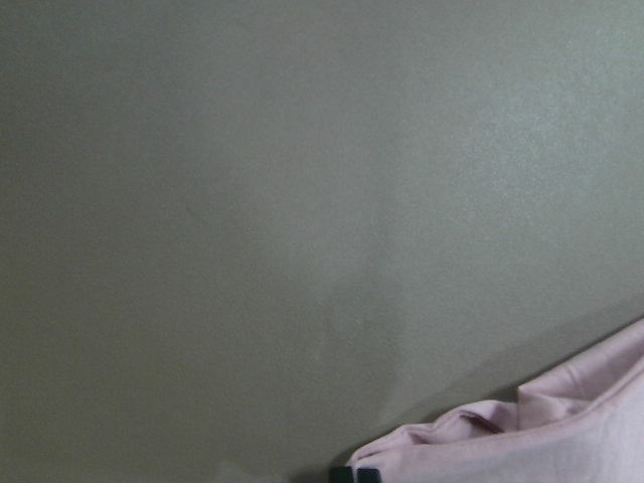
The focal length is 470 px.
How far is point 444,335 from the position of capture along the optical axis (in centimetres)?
17.9

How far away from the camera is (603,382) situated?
7.46 inches

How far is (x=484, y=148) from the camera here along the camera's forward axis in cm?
18.9

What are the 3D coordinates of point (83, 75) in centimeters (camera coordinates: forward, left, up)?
(15.3, 7.9, 5.5)

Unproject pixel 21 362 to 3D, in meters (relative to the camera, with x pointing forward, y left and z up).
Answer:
(0.145, 0.093, -0.037)

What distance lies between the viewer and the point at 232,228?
0.163 meters

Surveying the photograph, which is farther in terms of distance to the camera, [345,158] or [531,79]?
[531,79]

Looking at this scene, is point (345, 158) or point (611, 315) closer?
point (345, 158)

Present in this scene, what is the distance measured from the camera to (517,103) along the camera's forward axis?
0.194 metres

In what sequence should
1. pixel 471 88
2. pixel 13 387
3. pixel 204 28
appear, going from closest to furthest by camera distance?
pixel 13 387
pixel 204 28
pixel 471 88

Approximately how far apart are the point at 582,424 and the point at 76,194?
198 millimetres

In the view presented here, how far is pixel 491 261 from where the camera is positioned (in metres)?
0.186

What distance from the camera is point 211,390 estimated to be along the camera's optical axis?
0.518 ft

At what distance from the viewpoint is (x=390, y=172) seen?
0.585 ft

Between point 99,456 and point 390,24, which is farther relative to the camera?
point 390,24

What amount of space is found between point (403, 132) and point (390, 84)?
1.9cm

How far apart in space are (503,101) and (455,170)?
38 mm

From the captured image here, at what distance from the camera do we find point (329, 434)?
168 millimetres

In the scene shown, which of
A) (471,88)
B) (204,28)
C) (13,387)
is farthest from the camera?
(471,88)

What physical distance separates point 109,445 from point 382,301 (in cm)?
10.3

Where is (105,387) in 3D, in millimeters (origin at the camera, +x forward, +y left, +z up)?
(150, 70, -46)

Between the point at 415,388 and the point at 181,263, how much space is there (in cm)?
9.7
